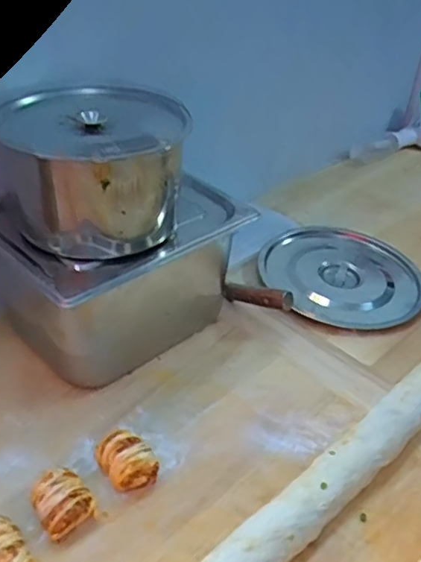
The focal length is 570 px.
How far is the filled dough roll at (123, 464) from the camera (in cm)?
65.3
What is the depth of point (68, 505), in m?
0.591
